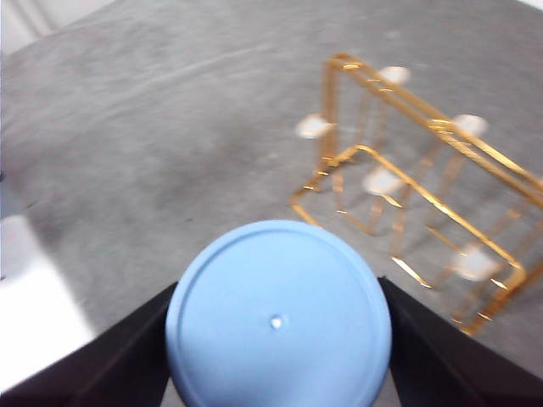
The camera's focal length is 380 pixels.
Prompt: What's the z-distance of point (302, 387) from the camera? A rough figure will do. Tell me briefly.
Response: Approximately 0.09 metres.

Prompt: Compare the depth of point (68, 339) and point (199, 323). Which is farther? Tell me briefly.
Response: Looks like point (68, 339).

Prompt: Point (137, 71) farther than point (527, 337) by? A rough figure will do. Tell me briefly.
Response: Looks like 0.25 metres.

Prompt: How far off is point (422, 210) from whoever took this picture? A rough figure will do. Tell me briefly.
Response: The depth is 0.44 metres.

